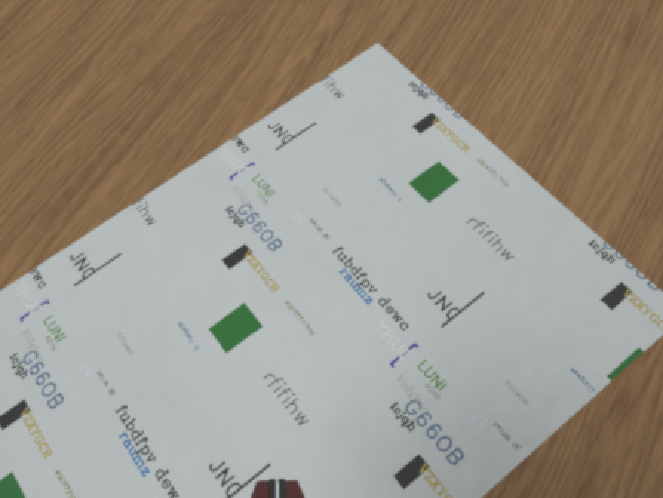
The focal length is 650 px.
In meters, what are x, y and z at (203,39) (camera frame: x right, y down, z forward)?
(-0.077, -0.126, 0.378)

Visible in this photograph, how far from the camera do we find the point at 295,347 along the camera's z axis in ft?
0.99

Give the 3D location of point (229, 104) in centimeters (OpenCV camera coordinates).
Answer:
(-5.8, -8.2, 35.8)

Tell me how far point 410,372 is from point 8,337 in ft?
0.63

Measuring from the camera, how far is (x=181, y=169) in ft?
1.11

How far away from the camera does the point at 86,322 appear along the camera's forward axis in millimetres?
303

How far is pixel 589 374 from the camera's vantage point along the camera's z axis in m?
0.30

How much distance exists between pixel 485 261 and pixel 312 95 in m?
0.13

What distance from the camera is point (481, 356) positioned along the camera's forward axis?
301 mm

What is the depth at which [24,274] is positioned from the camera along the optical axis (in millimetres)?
312

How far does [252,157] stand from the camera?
343 mm

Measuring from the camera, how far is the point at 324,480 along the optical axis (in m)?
0.28

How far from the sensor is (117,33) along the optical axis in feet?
1.24

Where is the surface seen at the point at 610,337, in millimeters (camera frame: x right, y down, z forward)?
(124, 39, 306)
